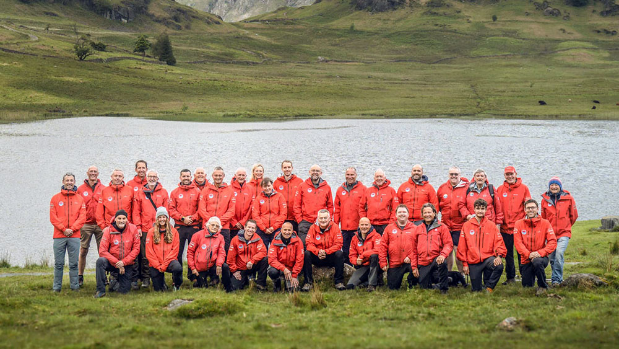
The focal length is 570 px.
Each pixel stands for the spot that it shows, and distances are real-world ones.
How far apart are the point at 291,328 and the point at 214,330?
4.32 feet

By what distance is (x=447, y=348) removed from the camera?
8.62 metres

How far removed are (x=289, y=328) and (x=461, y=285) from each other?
555 centimetres

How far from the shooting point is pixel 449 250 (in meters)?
13.2

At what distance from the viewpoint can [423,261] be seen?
43.2 ft

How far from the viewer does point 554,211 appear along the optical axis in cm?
1393

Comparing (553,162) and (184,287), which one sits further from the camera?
(553,162)

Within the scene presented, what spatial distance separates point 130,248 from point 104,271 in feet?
2.44

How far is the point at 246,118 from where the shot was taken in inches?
3066

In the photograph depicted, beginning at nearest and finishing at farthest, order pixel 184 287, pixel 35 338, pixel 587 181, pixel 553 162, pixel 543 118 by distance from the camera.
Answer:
1. pixel 35 338
2. pixel 184 287
3. pixel 587 181
4. pixel 553 162
5. pixel 543 118

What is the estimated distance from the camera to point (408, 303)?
11.9 m

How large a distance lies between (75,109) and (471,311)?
77.7m

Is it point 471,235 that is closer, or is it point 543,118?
point 471,235

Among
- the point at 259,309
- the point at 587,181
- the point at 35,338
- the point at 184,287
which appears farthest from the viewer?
the point at 587,181

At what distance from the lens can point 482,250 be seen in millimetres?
12992

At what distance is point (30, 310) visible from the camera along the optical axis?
1093cm

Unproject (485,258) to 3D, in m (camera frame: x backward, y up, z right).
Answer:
(-12.93, -1.90, 3.98)

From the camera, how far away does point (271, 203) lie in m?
15.0

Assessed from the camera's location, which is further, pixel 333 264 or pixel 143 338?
pixel 333 264

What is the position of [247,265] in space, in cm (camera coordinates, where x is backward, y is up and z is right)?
(-1350, -215, -147)

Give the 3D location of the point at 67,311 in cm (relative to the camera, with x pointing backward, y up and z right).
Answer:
(-1101, -263, -466)

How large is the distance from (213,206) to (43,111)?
6954 centimetres

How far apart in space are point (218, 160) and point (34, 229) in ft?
69.3
